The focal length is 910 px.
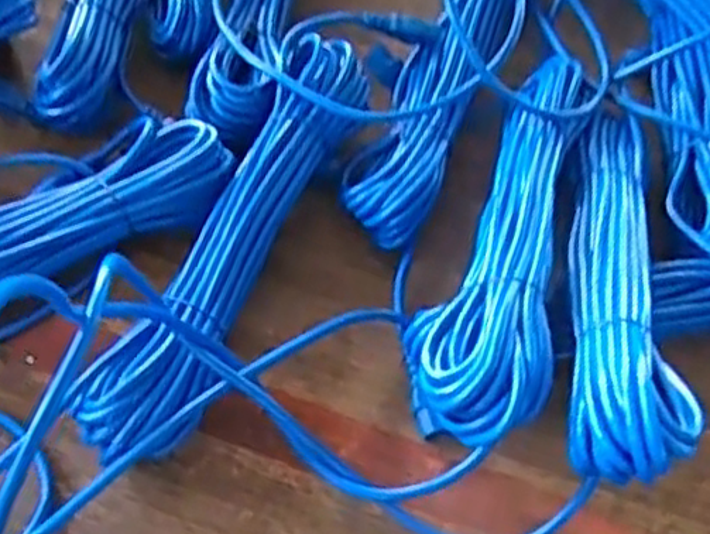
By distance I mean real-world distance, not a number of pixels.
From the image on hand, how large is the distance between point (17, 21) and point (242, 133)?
7.99 inches

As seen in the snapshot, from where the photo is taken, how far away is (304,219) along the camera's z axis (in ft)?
2.244

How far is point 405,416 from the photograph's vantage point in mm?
615

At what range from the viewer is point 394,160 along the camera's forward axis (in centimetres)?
68.4

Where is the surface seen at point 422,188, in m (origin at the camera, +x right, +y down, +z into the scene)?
(0.049, -0.057, 0.671)

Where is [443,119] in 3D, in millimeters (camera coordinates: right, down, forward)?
(69, -114, 711)

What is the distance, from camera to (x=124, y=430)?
0.546 meters

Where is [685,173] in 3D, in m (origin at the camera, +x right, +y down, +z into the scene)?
(0.256, -0.073, 0.714)

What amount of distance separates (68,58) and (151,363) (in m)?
0.275

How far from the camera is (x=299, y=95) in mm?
682

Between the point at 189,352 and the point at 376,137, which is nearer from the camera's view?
the point at 189,352

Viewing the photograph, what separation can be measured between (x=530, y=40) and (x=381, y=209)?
0.255 meters

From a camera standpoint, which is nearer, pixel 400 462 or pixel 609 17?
pixel 400 462

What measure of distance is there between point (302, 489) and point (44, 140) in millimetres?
361

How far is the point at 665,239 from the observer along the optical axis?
2.265ft

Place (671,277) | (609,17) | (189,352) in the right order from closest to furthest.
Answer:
1. (189,352)
2. (671,277)
3. (609,17)

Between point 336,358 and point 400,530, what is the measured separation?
0.409 ft

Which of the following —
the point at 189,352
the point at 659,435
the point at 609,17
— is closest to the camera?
the point at 659,435

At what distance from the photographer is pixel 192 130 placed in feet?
2.175

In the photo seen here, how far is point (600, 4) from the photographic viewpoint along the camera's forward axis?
0.880 metres

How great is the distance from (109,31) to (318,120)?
191mm

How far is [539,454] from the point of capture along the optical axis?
0.614 metres
